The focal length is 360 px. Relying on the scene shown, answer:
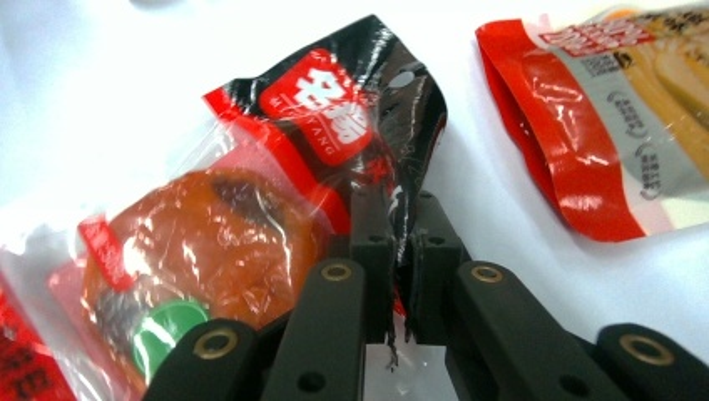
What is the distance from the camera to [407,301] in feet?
0.262

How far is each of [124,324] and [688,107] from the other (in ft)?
0.528

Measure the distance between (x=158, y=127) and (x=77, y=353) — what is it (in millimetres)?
84

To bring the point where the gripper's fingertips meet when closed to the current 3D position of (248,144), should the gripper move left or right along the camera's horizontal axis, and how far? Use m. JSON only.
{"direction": "left", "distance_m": 0.037}

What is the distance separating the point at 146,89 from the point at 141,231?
80 millimetres

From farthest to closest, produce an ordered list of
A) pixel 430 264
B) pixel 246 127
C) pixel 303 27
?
pixel 303 27, pixel 246 127, pixel 430 264

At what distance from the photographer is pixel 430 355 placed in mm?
91

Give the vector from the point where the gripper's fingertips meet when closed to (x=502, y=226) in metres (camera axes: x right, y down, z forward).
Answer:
(0.038, 0.002, 0.003)

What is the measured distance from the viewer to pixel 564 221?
0.115 meters

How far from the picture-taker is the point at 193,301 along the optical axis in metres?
0.072

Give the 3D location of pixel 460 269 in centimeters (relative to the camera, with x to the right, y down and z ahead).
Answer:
(2.1, 1.4, 7.1)

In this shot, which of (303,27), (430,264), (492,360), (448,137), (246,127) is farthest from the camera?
(303,27)

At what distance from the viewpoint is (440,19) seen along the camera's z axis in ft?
0.509

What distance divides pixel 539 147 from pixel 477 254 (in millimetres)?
38

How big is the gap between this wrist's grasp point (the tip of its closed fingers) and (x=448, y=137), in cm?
4.2

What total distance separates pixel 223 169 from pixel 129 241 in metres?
0.031

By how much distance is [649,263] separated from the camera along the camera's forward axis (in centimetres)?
10.8

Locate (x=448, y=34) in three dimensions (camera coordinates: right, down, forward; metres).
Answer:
(0.040, -0.069, 0.151)

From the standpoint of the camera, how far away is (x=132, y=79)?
0.486ft

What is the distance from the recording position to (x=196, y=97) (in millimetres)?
143

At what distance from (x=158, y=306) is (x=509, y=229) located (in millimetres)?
99

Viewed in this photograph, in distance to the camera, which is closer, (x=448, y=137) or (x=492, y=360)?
(x=492, y=360)

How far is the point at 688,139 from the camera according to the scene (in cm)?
10.6

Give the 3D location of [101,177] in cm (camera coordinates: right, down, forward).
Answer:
(-9.0, -0.8, 12.9)

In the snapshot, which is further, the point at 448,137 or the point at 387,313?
the point at 448,137

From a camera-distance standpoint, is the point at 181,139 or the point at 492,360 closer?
the point at 492,360

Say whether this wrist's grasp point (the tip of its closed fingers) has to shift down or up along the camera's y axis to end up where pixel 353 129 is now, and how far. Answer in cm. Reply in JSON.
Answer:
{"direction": "up", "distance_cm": 2.6}
